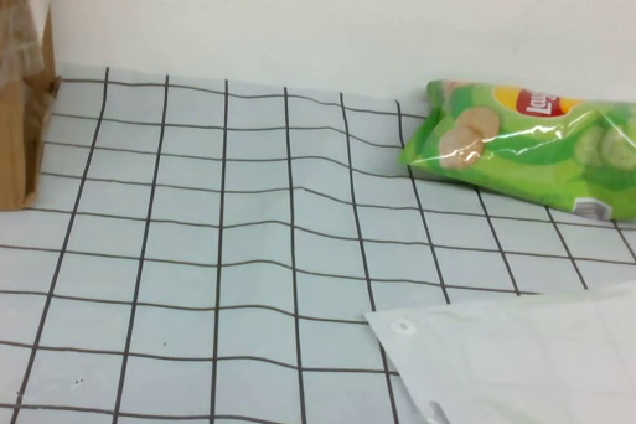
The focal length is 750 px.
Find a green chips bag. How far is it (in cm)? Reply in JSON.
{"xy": [531, 141], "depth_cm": 50.4}
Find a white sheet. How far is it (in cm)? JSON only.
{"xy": [537, 371], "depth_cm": 40.7}
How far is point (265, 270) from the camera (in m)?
0.429
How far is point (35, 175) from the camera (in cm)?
43.9
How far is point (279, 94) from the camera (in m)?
0.569
